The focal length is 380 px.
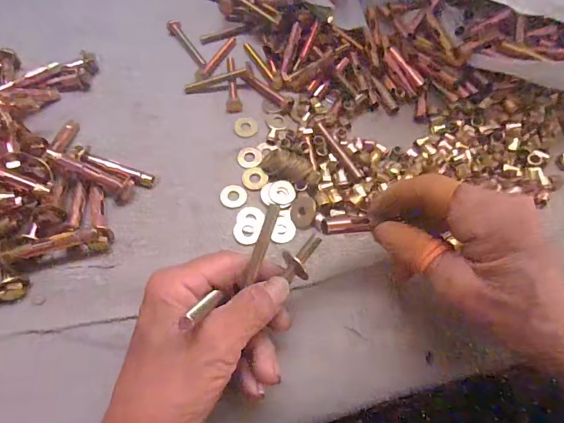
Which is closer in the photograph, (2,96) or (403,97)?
(2,96)

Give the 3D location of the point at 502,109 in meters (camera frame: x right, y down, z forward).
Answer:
(0.181, -0.084, 0.326)

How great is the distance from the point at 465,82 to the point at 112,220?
0.316 metres

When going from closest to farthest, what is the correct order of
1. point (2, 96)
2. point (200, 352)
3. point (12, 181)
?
point (200, 352) → point (12, 181) → point (2, 96)

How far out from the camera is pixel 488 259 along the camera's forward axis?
19.3 cm

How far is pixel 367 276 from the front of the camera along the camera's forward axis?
0.885 ft

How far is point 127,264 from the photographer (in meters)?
0.257

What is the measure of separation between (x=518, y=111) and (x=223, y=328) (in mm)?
296

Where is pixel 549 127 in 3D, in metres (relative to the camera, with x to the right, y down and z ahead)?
(0.216, -0.068, 0.325)

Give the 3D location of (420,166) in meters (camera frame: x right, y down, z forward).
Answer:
(0.109, -0.036, 0.310)

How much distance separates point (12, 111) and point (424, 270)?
30.8 centimetres

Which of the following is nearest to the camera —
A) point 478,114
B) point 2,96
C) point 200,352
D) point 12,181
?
point 200,352

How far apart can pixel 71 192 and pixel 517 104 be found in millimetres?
361

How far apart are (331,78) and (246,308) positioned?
0.229 metres

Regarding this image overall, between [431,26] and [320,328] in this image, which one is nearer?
[320,328]

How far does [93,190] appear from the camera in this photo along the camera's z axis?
0.908ft

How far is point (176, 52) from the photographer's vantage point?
0.360m

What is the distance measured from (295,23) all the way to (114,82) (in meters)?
0.174

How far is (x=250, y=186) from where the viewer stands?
29.8 cm

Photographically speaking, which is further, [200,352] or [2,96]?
[2,96]

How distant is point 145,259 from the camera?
263 millimetres

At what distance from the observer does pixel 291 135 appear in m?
0.315

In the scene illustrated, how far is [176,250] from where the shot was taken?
0.271 metres
